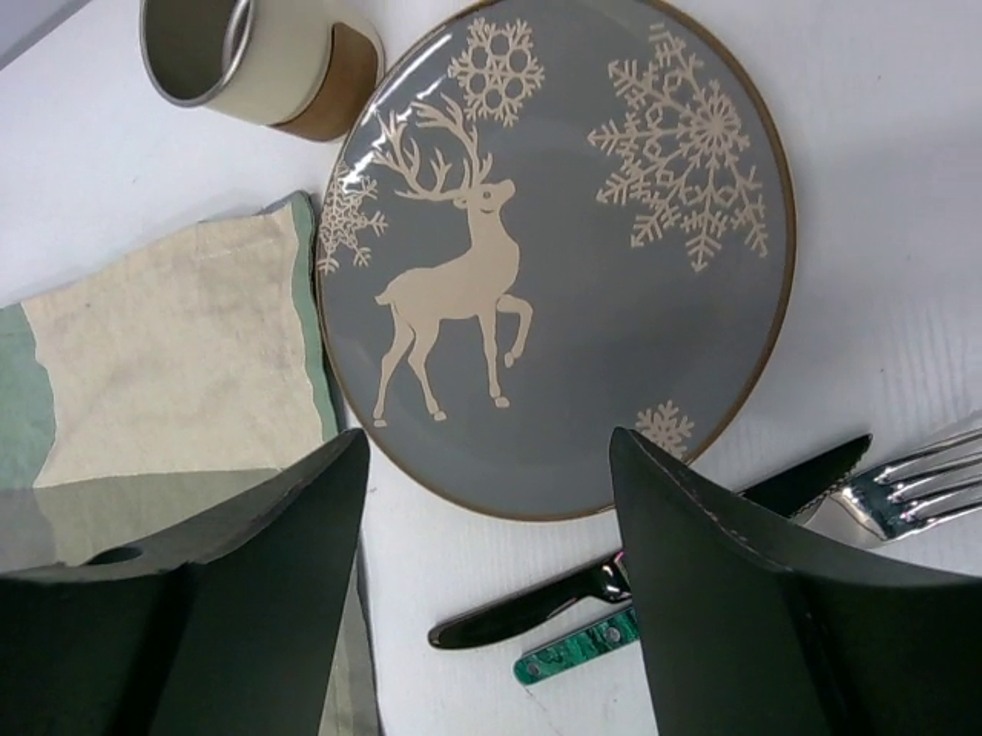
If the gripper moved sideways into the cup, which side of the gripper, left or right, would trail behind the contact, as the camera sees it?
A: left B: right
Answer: B: right
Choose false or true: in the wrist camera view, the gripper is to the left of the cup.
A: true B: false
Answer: B: false
